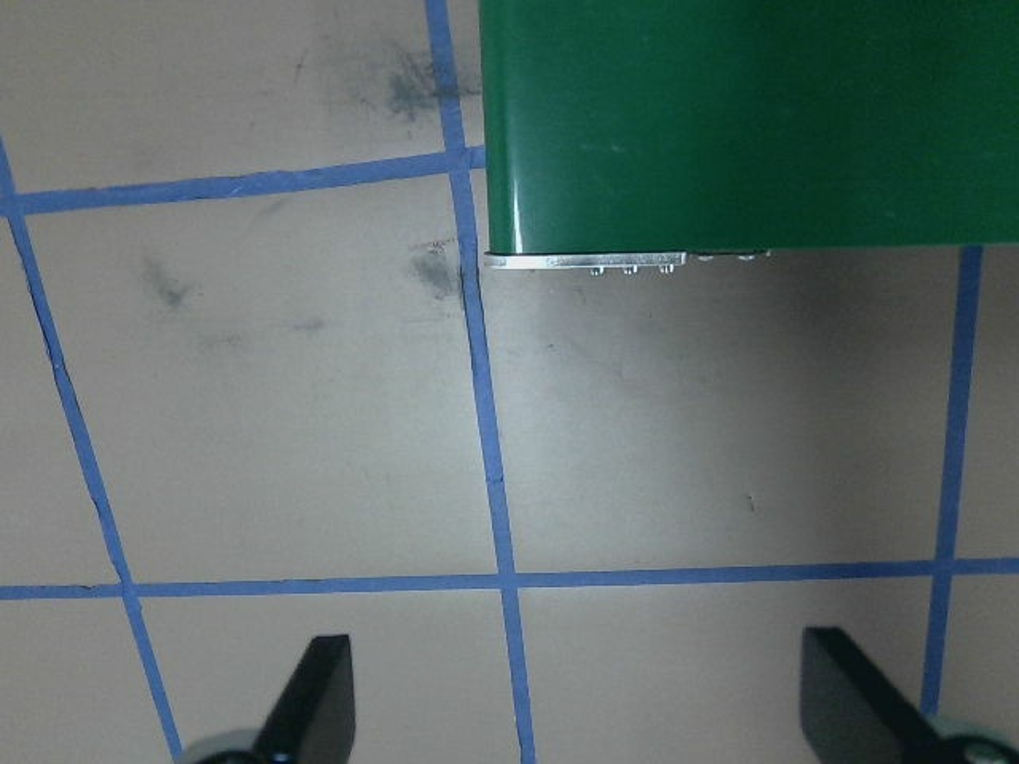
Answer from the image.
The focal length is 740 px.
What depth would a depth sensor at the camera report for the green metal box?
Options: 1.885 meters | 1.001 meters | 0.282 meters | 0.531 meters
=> 0.282 meters
